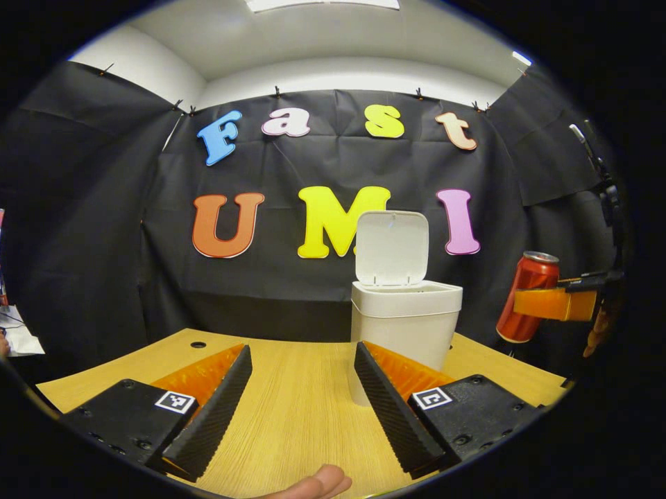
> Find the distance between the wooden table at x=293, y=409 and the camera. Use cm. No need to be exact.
31 centimeters
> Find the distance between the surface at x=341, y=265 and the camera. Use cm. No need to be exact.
75 centimeters
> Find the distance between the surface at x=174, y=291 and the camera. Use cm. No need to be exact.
69 centimeters
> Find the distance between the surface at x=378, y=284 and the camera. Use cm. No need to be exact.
51 centimeters
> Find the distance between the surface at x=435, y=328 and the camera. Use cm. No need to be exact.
31 centimeters
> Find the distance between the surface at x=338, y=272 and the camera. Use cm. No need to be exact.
74 centimeters
